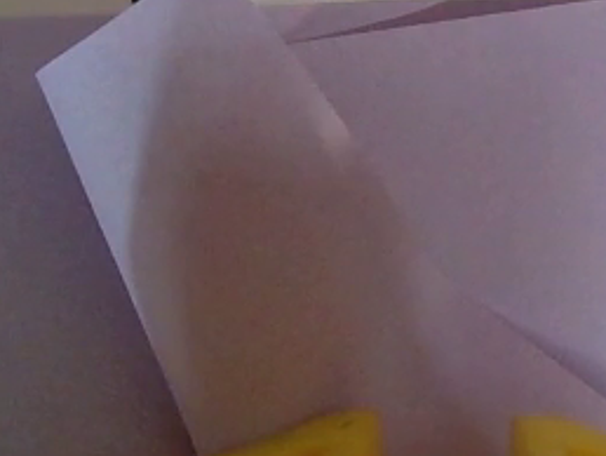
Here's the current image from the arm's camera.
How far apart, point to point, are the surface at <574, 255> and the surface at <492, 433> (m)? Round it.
0.02
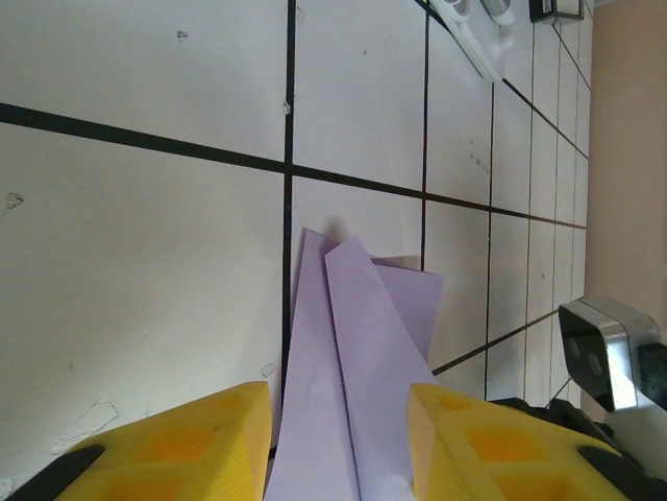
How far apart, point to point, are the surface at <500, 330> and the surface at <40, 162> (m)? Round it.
0.32
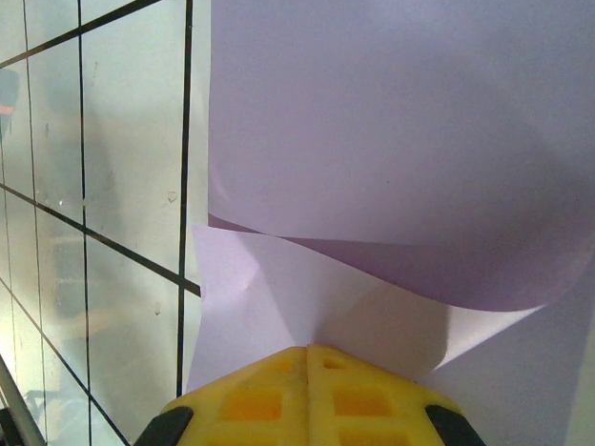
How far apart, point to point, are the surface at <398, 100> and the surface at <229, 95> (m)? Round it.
0.06
